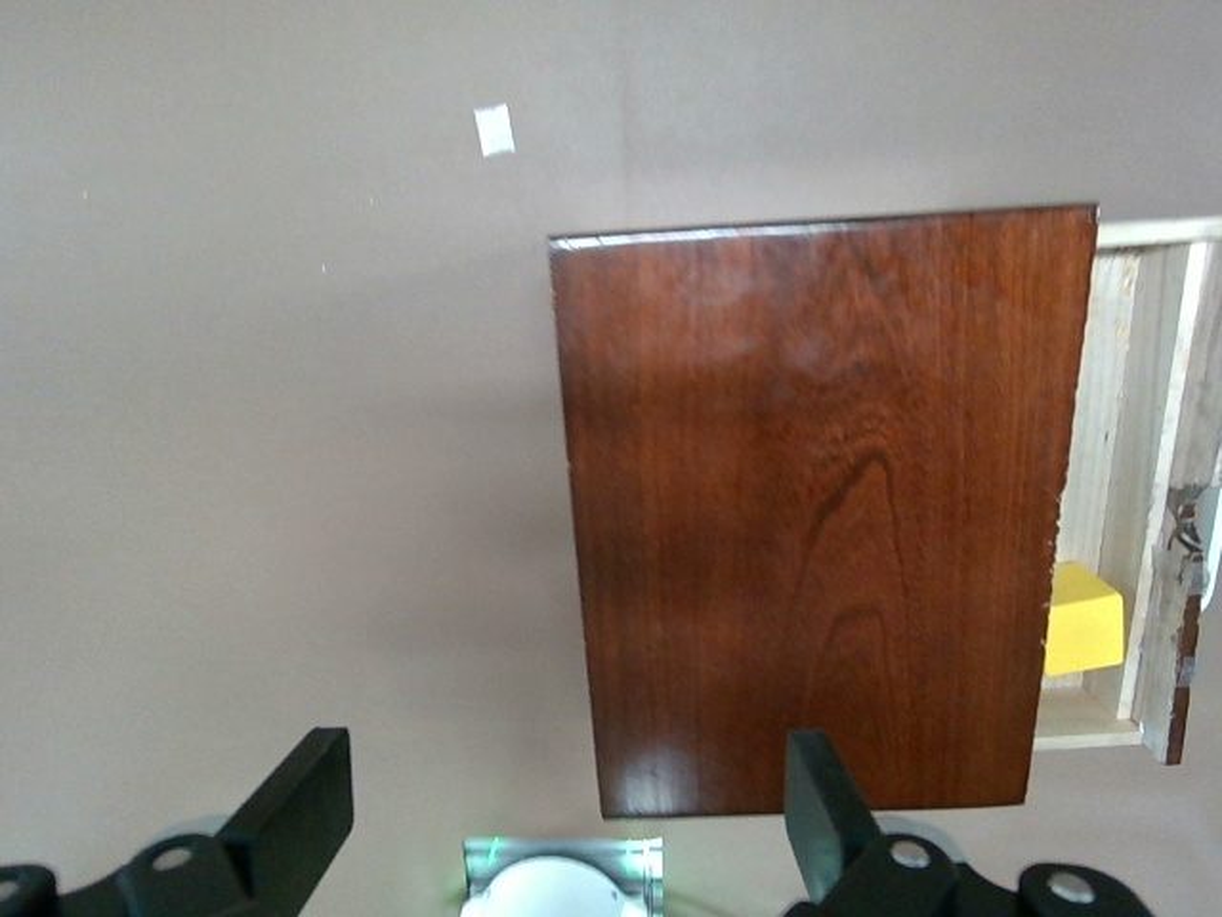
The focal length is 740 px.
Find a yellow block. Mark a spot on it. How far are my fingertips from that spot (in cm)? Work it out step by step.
Where the fingertips would meet: at (570, 746), depth ≈ 16.4 cm
Yellow block: at (1089, 610), depth ≈ 44.3 cm
Forward = object depth - fingertip depth = 44.3 - 16.4 = 27.9 cm
Right of the fingertips ≈ 29.6 cm
Down from the fingertips ≈ 2.5 cm
Distance = √(forward² + right² + down²) = √(27.9² + 29.6² + 2.5²) = 40.8 cm
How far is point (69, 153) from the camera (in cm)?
54.1
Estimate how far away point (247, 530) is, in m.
0.63
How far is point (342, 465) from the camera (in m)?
0.61
